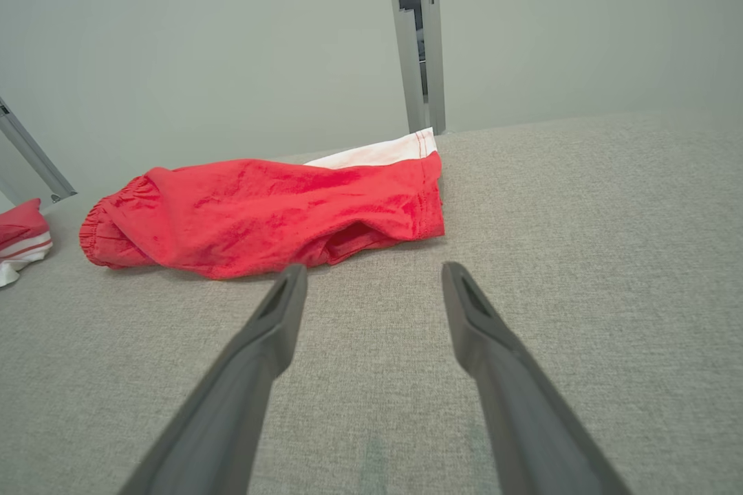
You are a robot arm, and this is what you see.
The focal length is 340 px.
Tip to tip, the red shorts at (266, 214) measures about 30.5 centimetres.
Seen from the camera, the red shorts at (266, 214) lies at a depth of 26.3 centimetres.
